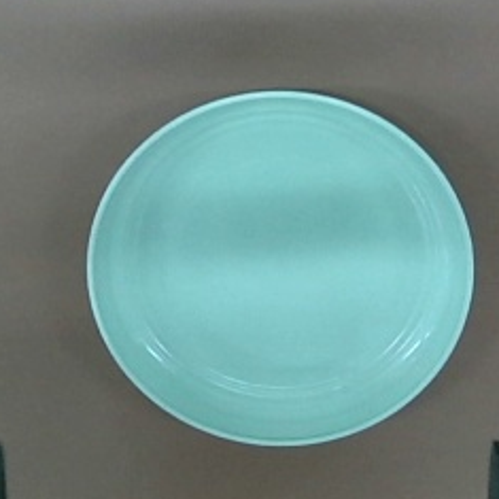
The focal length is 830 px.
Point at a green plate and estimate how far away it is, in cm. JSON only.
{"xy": [283, 257], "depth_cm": 44.2}
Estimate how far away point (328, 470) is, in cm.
48.3
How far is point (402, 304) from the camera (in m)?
0.444
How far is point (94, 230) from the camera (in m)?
0.415
